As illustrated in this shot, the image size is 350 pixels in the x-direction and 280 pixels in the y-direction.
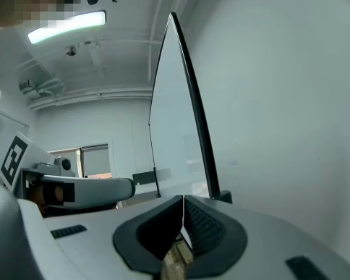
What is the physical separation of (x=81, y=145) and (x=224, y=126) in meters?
2.76

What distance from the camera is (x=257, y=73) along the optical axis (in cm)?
62.0

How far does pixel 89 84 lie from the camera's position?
2114 mm

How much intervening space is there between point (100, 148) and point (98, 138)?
22.3cm

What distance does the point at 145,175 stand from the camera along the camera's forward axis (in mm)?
2133

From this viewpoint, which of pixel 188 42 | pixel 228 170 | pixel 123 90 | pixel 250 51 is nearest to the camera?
pixel 250 51

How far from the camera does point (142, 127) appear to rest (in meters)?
2.43

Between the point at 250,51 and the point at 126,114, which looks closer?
the point at 250,51

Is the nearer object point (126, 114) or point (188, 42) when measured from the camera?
point (188, 42)

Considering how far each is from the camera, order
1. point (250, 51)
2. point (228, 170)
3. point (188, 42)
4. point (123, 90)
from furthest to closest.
point (123, 90)
point (188, 42)
point (228, 170)
point (250, 51)

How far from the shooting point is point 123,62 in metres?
2.08

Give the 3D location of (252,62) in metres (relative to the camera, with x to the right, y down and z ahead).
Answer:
(0.595, -0.612, 0.634)

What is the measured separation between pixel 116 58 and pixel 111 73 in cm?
46.1

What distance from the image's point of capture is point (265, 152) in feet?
2.09

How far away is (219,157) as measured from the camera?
3.634 feet

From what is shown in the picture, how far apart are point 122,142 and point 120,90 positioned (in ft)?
3.56

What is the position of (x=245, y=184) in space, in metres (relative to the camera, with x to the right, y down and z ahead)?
(0.612, 0.390, 0.801)

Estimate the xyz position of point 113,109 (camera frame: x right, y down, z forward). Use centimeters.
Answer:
(-142.1, -72.6, 233.5)

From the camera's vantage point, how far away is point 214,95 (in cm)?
112.4

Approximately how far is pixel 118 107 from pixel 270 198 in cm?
295.8

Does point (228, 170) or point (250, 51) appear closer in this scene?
point (250, 51)

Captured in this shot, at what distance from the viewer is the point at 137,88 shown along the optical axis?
86.34 inches

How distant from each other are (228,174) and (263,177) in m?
0.37
